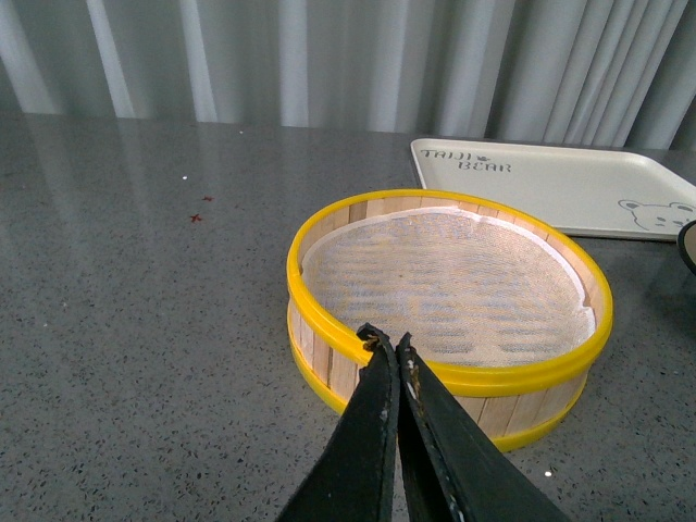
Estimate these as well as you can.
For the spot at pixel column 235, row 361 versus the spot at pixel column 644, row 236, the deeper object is the spot at pixel column 644, row 236.
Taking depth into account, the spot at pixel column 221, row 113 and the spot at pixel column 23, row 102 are 0.332 m apart.
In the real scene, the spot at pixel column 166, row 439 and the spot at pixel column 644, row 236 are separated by 0.506 m, point to point.
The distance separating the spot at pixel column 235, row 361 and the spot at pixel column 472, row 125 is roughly 0.597 m.
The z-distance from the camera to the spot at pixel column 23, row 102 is 0.722 m.
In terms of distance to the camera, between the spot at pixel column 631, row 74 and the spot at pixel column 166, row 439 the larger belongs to the spot at pixel column 631, row 74.
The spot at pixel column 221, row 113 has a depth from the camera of 0.728 m.
